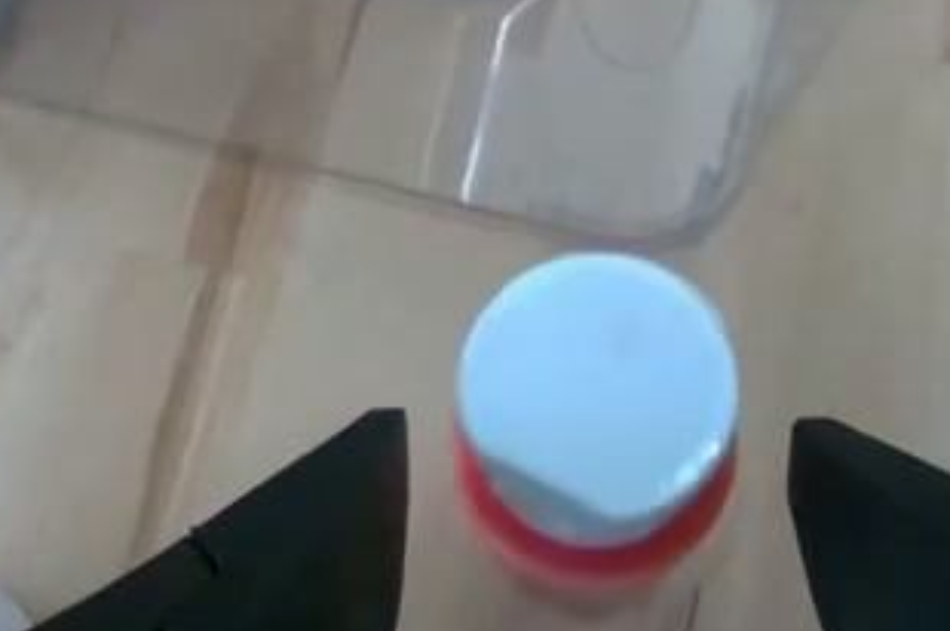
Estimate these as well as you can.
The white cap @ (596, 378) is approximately 0.027 meters in width.
